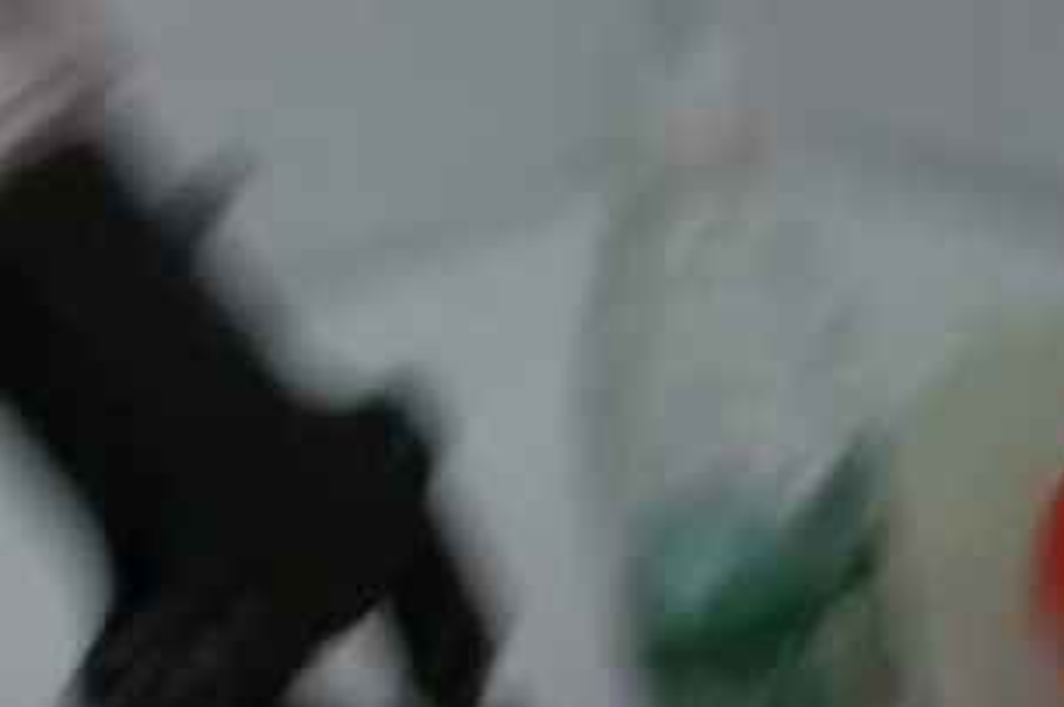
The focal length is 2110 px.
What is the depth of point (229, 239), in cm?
94.5
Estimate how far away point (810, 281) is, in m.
0.422
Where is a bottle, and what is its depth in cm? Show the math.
Location: (729, 376)
Endpoints: (618, 543), (891, 497)
Apparent size = sqrt((891 - 618)^2 + (543 - 497)^2) = 277 px
Physical size: about 5.6 cm
Depth = focal length * physical size / apparent size = 2110 * 5.6 / 277 = 42.7 cm
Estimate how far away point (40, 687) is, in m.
0.656
